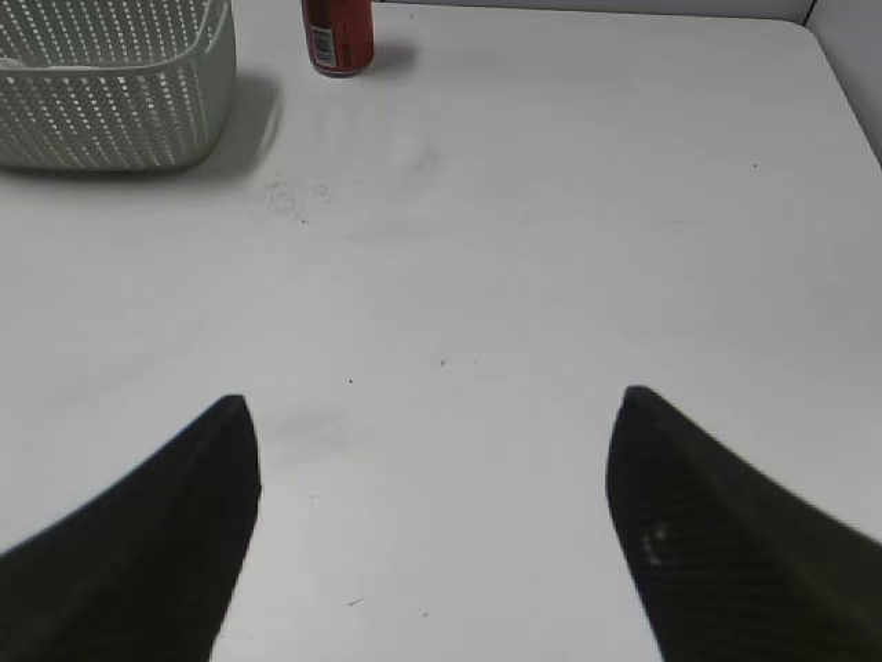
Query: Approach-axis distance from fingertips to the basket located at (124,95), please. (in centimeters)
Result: Estimated 33.2 centimeters.
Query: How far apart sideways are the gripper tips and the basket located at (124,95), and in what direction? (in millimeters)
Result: 182 millimeters to the left.
